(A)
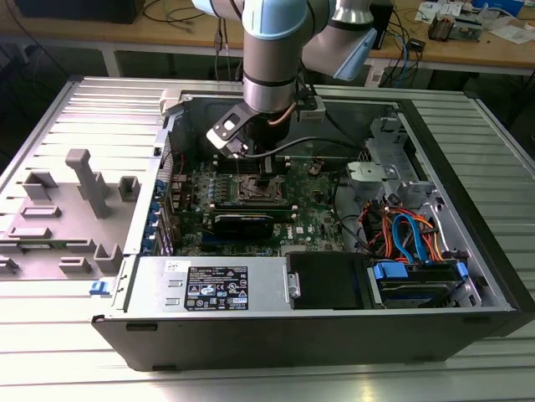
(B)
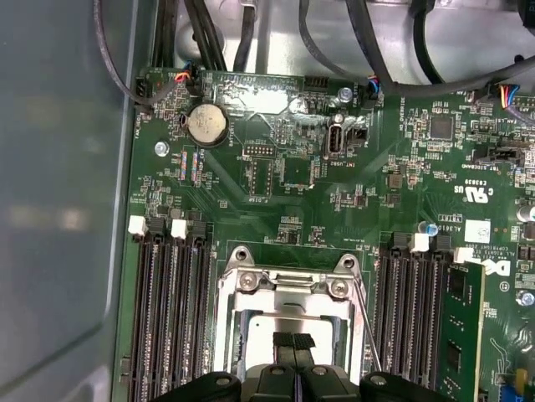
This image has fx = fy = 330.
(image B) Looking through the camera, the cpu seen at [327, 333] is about 164 mm away.
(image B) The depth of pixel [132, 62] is 170 mm.
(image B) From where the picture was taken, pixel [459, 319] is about 151 mm away.
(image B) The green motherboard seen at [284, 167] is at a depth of 174 mm.
